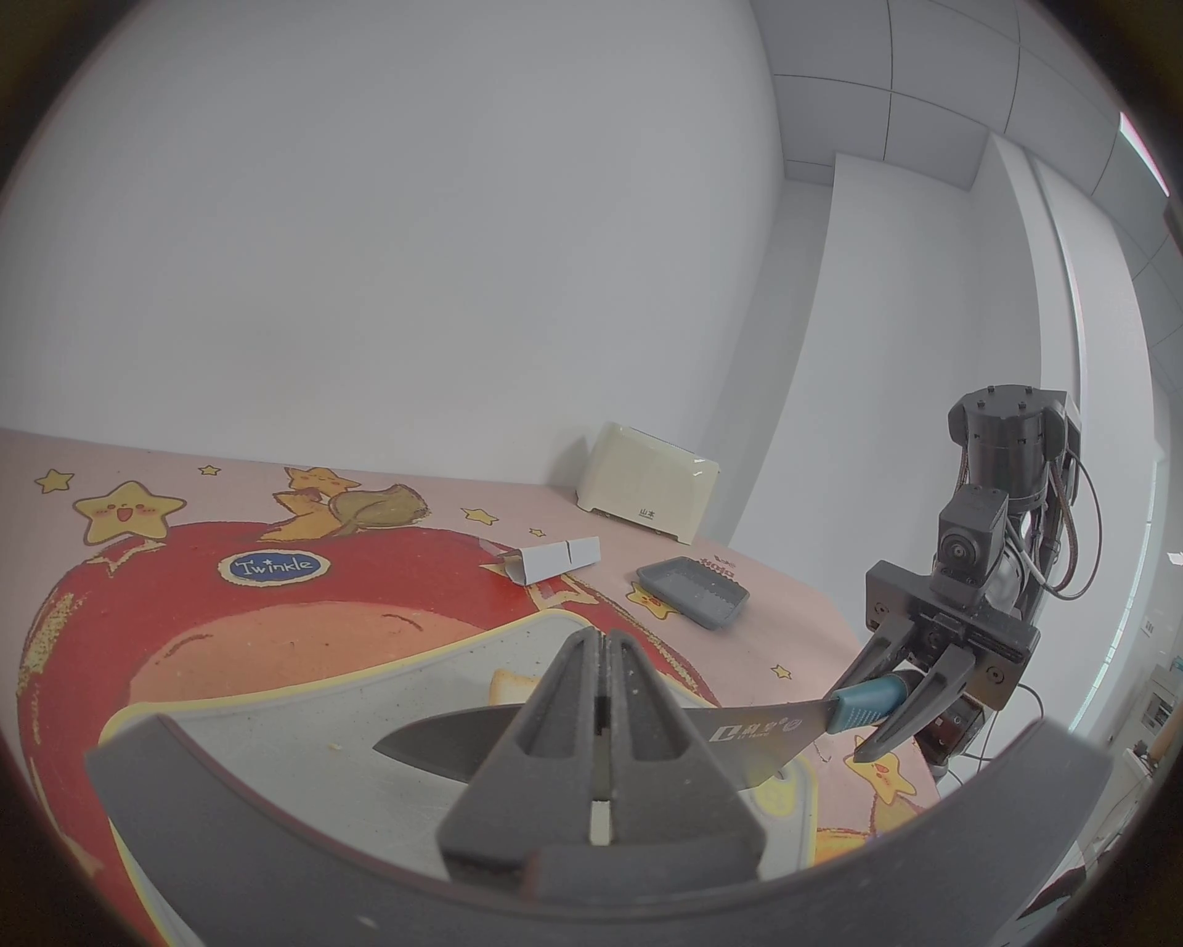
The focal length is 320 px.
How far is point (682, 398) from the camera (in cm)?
107.3
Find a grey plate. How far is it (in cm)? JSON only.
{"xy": [694, 590], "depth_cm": 35.8}
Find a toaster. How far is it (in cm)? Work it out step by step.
Pixel: (644, 484)
Endpoints: (587, 461), (707, 507)
Apparent size = √((707 - 587)² + (507 - 461)²) = 129 px
True size ≈ 23.8 cm
Distance from the camera = focal length × true size / apparent size = 320 × 23.8 / 129 = 59.0 cm
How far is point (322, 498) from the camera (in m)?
0.23
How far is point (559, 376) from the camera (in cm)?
54.9
